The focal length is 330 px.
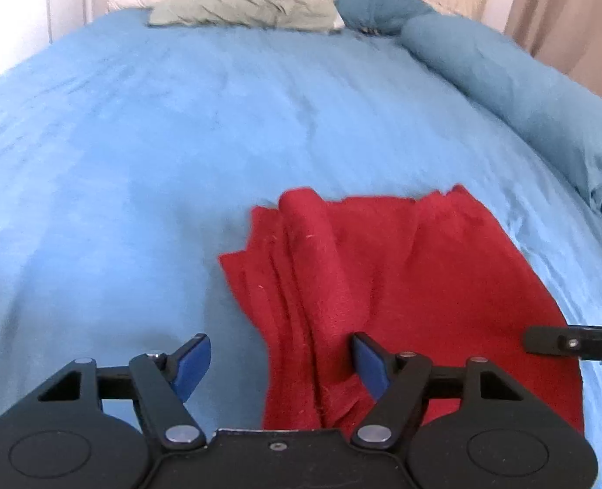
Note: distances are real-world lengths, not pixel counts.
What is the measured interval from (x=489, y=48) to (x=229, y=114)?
0.698 meters

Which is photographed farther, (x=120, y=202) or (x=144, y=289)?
(x=120, y=202)

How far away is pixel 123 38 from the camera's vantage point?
638mm

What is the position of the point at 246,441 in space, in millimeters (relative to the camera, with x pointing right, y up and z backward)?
(-11, -40, -57)

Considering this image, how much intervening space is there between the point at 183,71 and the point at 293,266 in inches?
17.98

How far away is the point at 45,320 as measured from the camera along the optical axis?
5.75 inches

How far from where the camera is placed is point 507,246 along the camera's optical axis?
8.90 inches

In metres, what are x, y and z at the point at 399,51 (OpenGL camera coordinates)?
(0.330, 0.635, -0.897)

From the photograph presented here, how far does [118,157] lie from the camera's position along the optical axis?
26.7 centimetres

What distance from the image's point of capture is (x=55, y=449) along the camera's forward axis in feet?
0.135

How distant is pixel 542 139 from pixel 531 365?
1.774 ft

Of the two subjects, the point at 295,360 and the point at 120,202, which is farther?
the point at 120,202

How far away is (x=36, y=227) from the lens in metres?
0.193

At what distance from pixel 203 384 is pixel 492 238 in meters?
0.232

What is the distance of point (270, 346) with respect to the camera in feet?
0.501

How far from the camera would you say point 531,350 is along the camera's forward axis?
16.0 cm

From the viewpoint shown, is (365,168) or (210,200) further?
(365,168)

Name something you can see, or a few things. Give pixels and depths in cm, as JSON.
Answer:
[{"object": "rolled blue duvet", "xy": [521, 94], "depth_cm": 51.2}, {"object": "grey-green cloth", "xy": [238, 8], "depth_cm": 83.4}, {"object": "blue bedspread", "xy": [151, 160], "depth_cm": 26.9}, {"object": "small red garment", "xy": [404, 278], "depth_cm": 19.6}]
